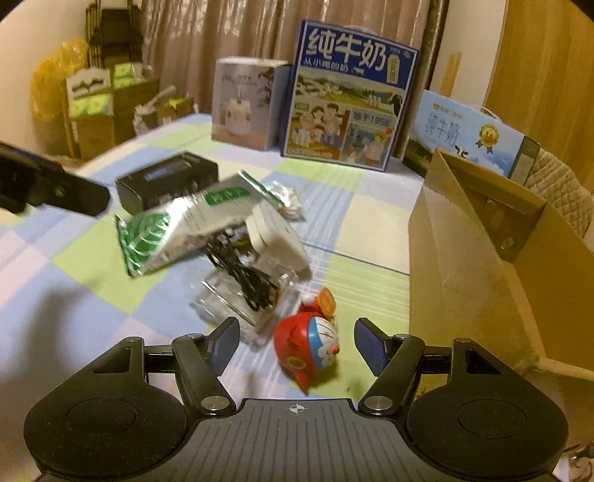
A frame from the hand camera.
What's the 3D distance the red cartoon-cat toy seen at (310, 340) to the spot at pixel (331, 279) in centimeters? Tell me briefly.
~12.0 cm
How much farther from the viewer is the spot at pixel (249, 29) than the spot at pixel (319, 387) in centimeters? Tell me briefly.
Just about 96.9 cm.
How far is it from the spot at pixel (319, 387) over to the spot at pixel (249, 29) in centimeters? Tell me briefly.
About 170.5 cm, straight-line.
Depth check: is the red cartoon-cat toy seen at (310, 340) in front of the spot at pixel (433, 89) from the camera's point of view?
Yep
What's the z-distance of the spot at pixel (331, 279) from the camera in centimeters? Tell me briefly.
28.5 cm or so.
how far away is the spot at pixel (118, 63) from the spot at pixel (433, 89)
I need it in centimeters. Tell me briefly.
Around 189.0 cm.
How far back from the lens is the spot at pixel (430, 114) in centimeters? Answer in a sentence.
It's about 51.4 cm away.
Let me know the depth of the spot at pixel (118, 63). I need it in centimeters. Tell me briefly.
Close to 120.4 cm.
